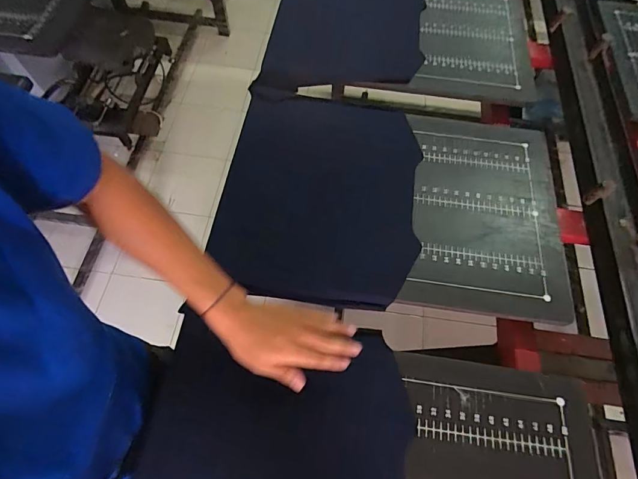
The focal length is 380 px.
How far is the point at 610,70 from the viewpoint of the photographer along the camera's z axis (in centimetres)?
86.7

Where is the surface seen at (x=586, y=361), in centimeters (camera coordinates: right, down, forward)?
(48.3, 21.9, 68.7)

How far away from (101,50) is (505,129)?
5.775 feet

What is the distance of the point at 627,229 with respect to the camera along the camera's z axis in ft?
2.226

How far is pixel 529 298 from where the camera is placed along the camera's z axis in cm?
61.7

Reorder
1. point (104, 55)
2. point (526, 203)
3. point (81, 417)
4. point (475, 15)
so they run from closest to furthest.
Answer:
point (81, 417) < point (526, 203) < point (475, 15) < point (104, 55)

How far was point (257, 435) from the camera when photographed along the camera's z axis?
1.755 feet

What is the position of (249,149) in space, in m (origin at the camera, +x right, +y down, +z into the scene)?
(-0.123, -0.160, 0.678)

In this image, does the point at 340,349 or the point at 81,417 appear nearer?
the point at 81,417

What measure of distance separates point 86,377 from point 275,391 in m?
0.250

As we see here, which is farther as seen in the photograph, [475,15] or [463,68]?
[475,15]

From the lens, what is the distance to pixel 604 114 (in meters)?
0.833

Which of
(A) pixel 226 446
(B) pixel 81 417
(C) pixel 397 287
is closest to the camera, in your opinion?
(B) pixel 81 417

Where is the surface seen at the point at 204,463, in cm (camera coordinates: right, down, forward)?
(-15.4, 30.2, 51.9)

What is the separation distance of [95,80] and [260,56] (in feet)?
3.732

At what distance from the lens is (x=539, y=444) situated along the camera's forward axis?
0.518m

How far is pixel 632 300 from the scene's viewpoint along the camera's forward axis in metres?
0.607

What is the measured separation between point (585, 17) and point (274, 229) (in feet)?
2.910

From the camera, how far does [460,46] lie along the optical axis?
3.233 ft

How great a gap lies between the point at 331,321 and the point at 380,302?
12.4cm

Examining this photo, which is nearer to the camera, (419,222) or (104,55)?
(419,222)

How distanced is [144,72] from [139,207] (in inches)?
69.89

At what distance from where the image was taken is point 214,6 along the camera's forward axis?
7.976ft
